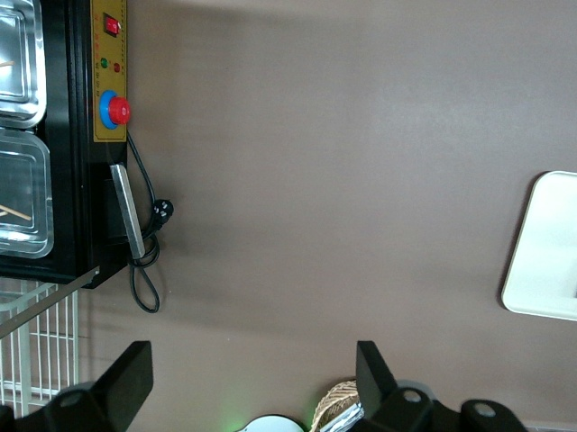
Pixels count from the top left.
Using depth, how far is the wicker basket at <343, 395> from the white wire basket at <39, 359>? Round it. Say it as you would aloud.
sixty-two centimetres
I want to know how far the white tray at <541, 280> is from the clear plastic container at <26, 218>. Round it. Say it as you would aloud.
eighty-two centimetres
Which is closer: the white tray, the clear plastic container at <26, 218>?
the clear plastic container
